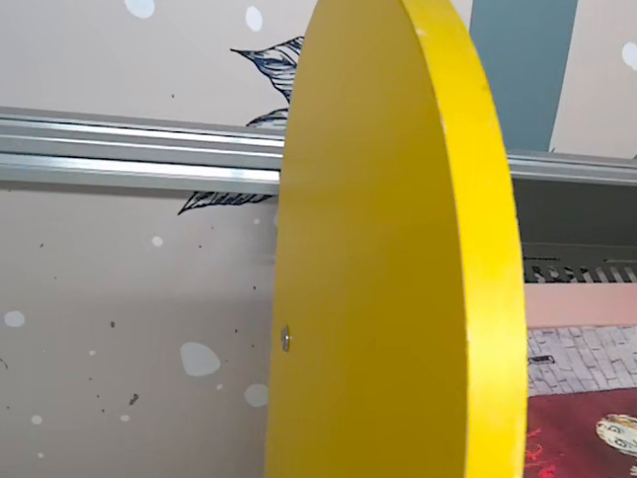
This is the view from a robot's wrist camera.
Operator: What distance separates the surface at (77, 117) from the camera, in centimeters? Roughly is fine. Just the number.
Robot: 46
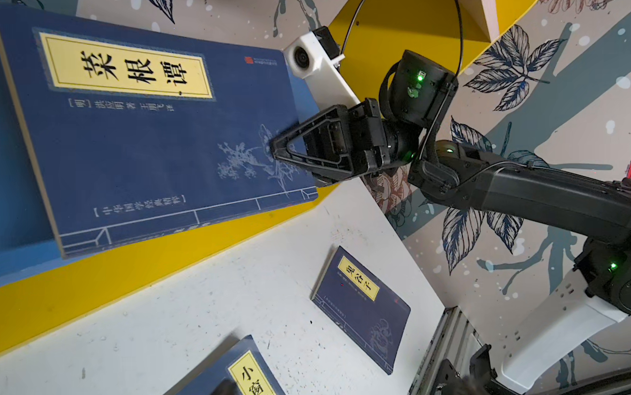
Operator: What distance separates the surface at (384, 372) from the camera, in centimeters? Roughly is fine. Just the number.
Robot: 51
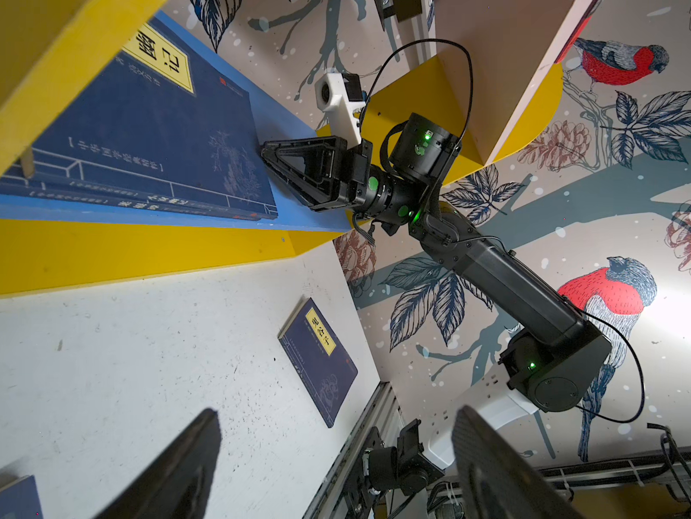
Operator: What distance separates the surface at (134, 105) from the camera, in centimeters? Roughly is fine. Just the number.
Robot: 17
